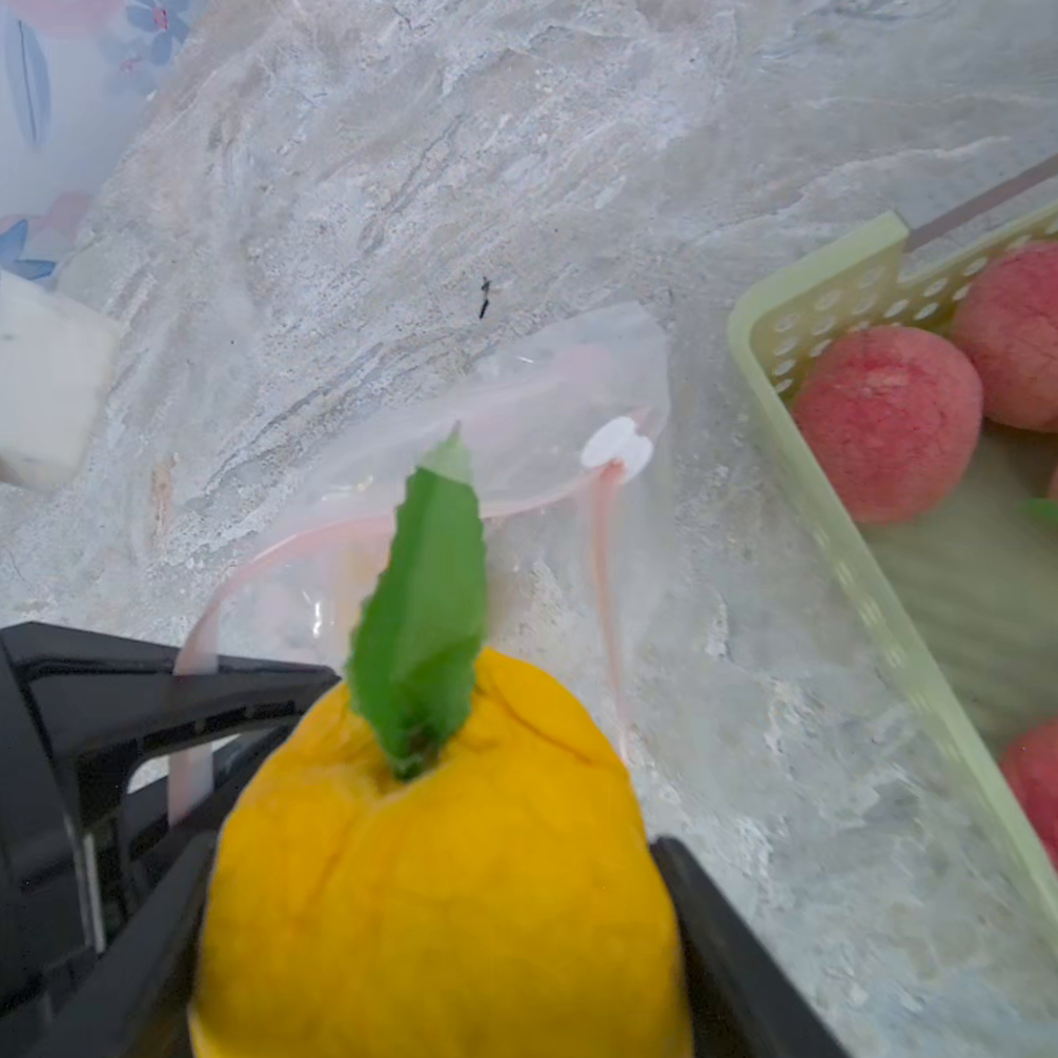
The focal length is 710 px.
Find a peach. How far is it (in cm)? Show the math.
Location: (443, 861)
Edge pixels: (212, 877), (662, 877)
Apparent size = 662 - 212 = 450 px
Physical size ~ 4.9 cm
Distance = focal length * physical size / apparent size = 710 * 4.9 / 450 = 7.7 cm
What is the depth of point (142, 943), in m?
0.075
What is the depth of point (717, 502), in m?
0.312
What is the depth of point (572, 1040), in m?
0.068
